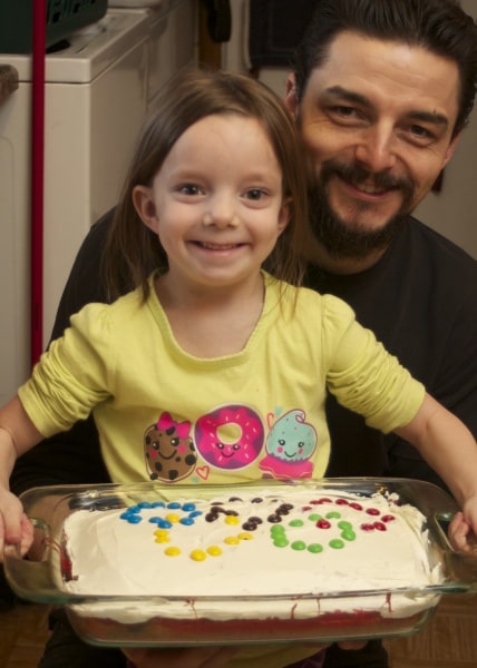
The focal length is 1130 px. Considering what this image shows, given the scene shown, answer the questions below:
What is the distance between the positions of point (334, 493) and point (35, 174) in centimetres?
118

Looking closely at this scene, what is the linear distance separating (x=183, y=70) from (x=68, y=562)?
54cm

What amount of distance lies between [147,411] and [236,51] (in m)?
3.03

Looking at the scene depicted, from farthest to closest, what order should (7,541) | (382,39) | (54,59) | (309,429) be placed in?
1. (54,59)
2. (382,39)
3. (309,429)
4. (7,541)

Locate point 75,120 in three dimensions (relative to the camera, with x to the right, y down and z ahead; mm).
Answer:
(-310, -405, 2141)

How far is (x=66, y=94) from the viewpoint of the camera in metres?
2.13

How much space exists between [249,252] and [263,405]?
0.16 meters

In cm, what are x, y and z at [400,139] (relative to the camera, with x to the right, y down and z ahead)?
(21, -25, 144)

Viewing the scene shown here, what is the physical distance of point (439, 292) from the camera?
153 centimetres

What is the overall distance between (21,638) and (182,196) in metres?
1.43

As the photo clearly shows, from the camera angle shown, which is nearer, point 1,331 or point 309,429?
point 309,429

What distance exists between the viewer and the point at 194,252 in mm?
1124

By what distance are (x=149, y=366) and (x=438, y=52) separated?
57 cm

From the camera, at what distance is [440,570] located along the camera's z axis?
1031mm

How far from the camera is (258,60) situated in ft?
12.7

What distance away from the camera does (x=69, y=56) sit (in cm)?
215

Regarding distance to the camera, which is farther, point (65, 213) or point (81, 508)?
point (65, 213)

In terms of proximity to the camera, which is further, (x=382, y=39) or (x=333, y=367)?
(x=382, y=39)

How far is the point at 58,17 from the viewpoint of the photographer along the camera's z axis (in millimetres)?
2213

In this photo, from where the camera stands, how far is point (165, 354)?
118 cm

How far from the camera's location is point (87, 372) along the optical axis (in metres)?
1.16

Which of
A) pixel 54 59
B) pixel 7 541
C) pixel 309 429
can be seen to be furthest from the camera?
pixel 54 59

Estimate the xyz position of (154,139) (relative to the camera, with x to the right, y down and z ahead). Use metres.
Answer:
(-0.09, -0.20, 1.16)
